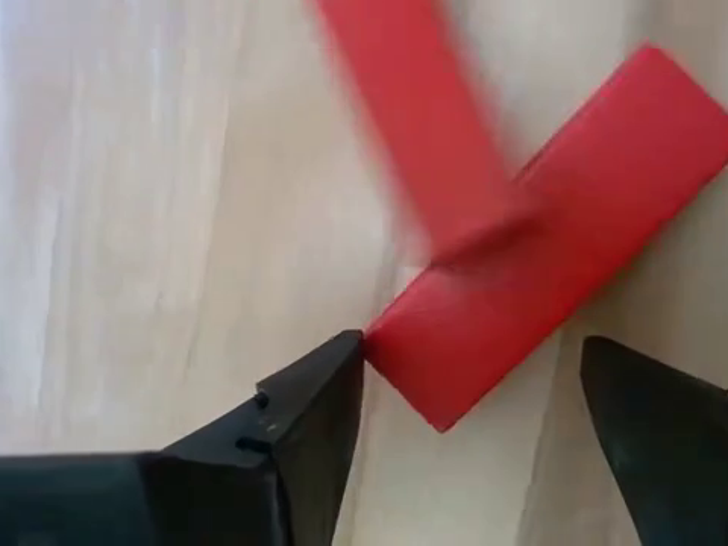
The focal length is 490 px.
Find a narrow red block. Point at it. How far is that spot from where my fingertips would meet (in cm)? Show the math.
Where the fingertips would meet: pixel (480, 363), depth: about 11.0 cm
Narrow red block: pixel (648, 141), depth: about 9.9 cm
Ahead = object depth - fingertip depth = 9.9 - 11.0 = -1.1 cm
Right of the fingertips: about 3.3 cm
Down from the fingertips: about -4.7 cm
Distance = sqrt(ahead^2 + right^2 + down^2) = sqrt((-1.1)^2 + 3.3^2 + (-4.7)^2) = 5.8 cm
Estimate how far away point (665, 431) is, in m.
0.078
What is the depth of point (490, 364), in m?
0.109
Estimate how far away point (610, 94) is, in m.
0.099
